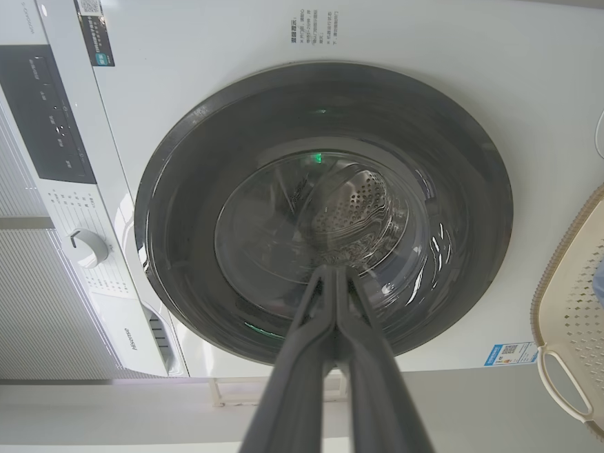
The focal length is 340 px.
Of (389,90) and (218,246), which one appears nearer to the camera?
(389,90)

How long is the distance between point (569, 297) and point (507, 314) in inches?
4.05

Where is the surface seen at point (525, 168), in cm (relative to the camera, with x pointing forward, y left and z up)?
(38.7, -27.3, 7.1)

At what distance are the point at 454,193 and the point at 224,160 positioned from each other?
0.26 metres

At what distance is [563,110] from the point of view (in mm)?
347

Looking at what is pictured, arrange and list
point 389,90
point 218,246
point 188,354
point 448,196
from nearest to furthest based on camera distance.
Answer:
1. point 389,90
2. point 448,196
3. point 218,246
4. point 188,354

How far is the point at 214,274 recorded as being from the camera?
0.47 m

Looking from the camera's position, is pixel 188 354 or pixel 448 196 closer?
pixel 448 196

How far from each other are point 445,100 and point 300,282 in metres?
0.33

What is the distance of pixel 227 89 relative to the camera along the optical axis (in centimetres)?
30.4

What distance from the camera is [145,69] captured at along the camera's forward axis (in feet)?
1.10

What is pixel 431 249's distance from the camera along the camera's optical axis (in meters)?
0.44

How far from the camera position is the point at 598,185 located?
1.306 ft

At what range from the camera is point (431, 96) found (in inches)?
11.94

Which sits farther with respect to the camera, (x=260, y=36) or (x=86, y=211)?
(x=86, y=211)

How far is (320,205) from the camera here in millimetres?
464

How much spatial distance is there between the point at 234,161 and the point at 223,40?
11.8 centimetres

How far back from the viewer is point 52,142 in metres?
0.38

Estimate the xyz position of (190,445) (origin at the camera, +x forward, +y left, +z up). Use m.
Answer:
(1.527, 0.498, -0.979)

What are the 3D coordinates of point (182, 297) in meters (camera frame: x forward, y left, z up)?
(0.464, 0.161, -0.096)

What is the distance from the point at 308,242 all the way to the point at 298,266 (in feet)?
0.15

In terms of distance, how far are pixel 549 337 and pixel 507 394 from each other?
381 mm

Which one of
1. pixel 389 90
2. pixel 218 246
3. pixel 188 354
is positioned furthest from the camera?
pixel 188 354
